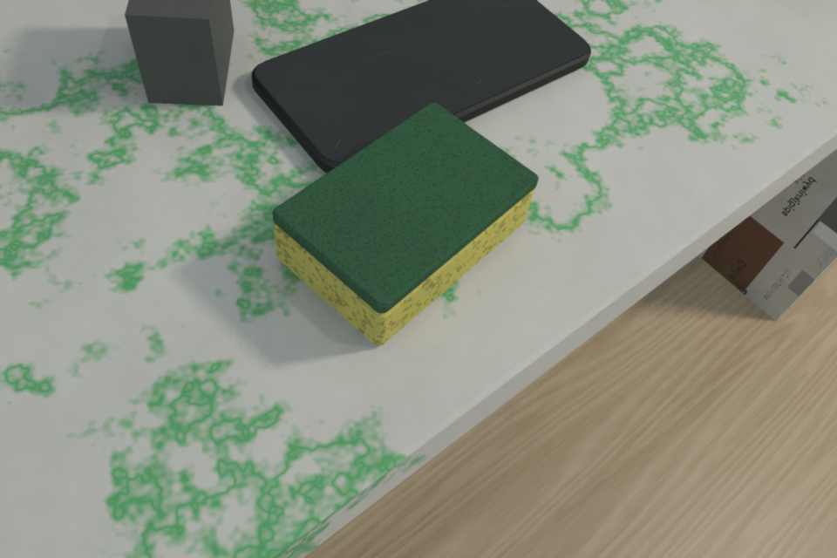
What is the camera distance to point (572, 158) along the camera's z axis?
0.339 m

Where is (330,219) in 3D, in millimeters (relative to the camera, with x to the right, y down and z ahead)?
(-32, -22, 268)

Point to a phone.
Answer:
(415, 71)

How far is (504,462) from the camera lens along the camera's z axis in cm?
95.2

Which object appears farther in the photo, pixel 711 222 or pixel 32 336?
pixel 711 222

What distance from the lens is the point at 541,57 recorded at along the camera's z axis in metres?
0.365

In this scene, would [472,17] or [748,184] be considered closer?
[748,184]

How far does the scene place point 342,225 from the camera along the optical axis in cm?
26.7

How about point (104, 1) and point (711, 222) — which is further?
point (104, 1)

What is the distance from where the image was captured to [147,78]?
12.68 inches

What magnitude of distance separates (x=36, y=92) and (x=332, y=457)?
218 millimetres

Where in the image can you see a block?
(182, 49)

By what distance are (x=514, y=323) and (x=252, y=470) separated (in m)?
0.111

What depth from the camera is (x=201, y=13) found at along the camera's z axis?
0.300 m

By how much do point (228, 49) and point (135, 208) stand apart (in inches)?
3.90

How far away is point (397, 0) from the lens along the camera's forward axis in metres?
0.393

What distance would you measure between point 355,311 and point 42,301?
0.116 meters

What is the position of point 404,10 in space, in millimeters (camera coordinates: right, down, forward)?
(-7, -137, 376)

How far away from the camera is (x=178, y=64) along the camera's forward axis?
31.7 centimetres
